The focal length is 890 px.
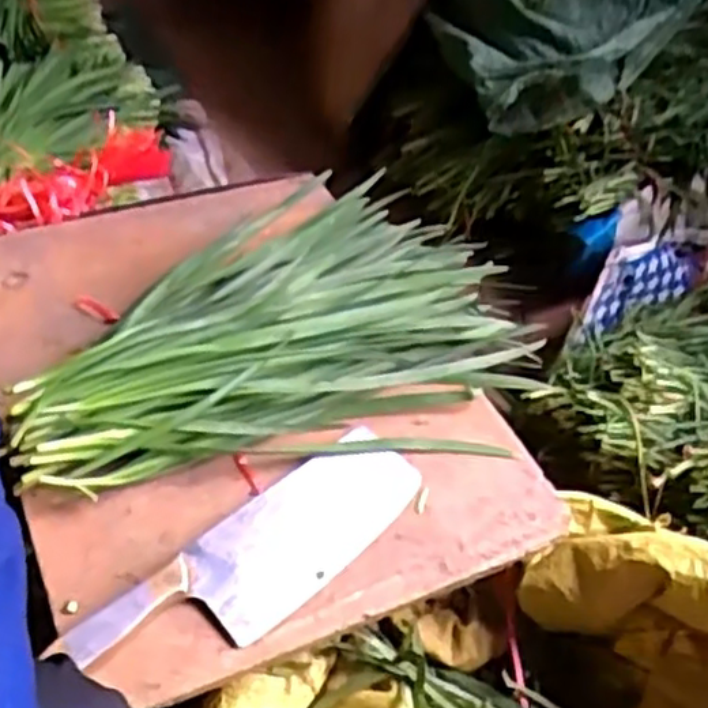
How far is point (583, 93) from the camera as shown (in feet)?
3.573

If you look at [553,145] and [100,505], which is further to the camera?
[553,145]

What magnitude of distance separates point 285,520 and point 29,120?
62.2 cm

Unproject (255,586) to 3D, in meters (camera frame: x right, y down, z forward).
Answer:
(-0.062, 0.144, 0.561)

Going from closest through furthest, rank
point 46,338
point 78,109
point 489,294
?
point 46,338
point 489,294
point 78,109

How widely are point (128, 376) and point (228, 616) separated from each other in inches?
6.78

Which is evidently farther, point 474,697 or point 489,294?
point 489,294

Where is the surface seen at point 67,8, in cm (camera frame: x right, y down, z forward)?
(-43.6, -52.5, 129.7)

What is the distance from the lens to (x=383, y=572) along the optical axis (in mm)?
586

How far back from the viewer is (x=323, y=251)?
755 millimetres

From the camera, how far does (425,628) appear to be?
0.654 metres

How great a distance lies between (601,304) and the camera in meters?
1.049

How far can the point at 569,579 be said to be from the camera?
0.625m

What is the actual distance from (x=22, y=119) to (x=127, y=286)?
364 mm

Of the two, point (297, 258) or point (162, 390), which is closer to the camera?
point (162, 390)

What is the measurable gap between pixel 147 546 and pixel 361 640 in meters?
0.160

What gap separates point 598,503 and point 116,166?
0.511 meters

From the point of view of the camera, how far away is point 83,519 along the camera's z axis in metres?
0.583

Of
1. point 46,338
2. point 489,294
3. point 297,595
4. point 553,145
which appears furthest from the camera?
point 553,145

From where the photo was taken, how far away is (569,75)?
1.040 metres

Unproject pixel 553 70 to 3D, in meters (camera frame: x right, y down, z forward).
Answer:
(0.233, -0.332, 1.026)

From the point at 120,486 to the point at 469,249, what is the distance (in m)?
0.400

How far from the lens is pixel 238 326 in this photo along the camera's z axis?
2.132ft
